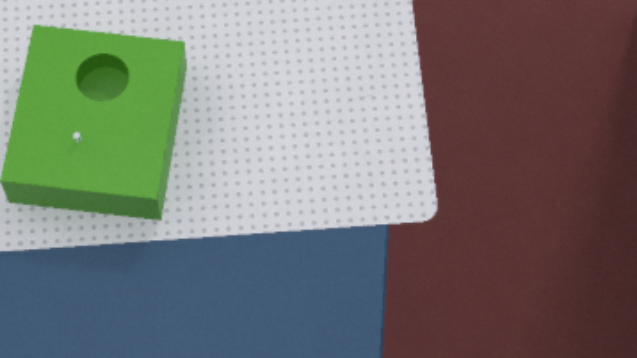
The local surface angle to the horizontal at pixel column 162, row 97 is 1 degree.
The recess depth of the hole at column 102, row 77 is 1.9 centimetres.
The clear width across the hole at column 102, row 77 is 3.6 centimetres.
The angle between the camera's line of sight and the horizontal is 66 degrees.
